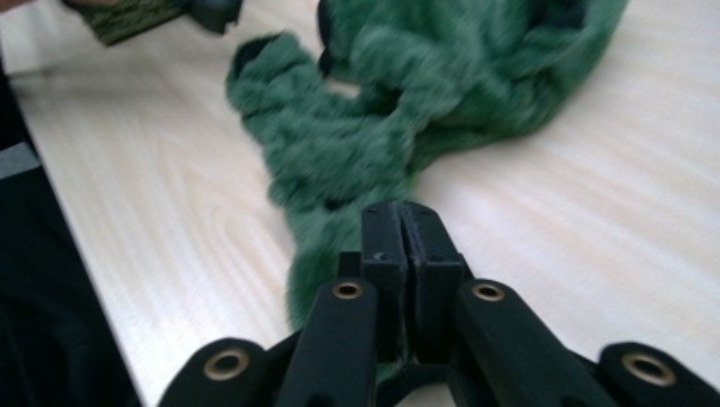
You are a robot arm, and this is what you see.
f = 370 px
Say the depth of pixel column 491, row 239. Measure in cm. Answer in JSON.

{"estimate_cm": 17.8}

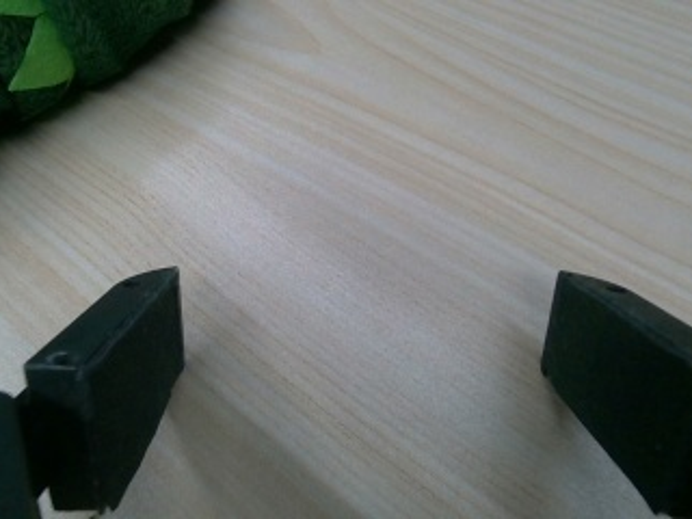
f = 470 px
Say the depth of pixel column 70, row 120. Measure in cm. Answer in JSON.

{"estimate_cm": 13.7}

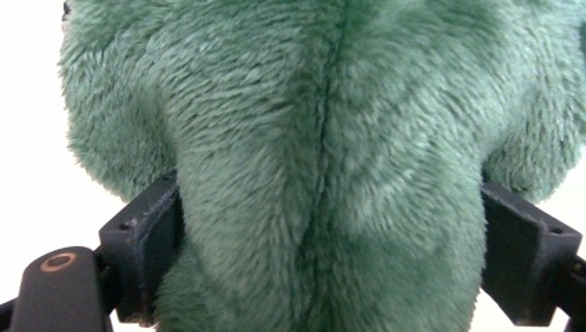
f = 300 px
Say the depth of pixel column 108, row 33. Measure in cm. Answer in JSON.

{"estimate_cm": 7.9}

